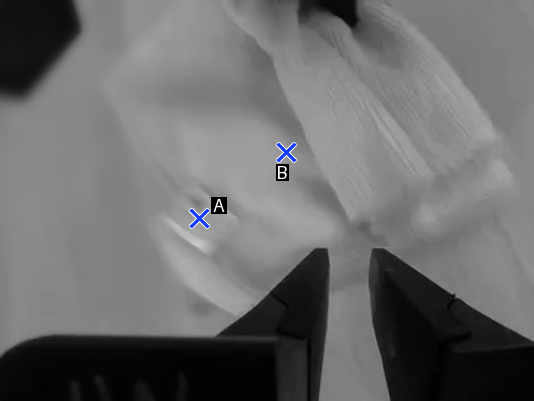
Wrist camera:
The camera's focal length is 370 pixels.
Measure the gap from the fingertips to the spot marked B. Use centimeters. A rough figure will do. 6 cm.
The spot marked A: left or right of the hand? Left.
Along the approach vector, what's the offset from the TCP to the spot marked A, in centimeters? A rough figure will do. 5 cm.
